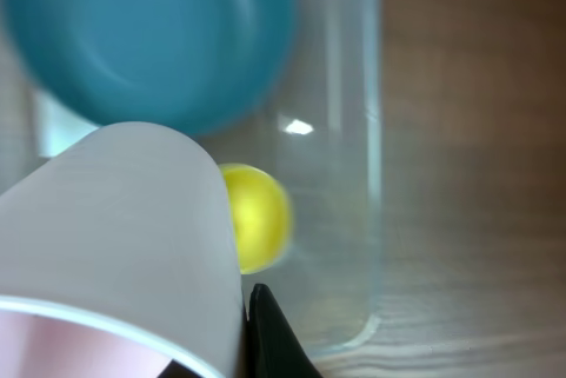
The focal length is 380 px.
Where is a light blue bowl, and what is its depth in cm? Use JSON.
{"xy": [152, 32], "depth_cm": 31.6}
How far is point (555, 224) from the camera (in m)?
0.461
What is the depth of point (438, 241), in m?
0.422
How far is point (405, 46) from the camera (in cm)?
39.8
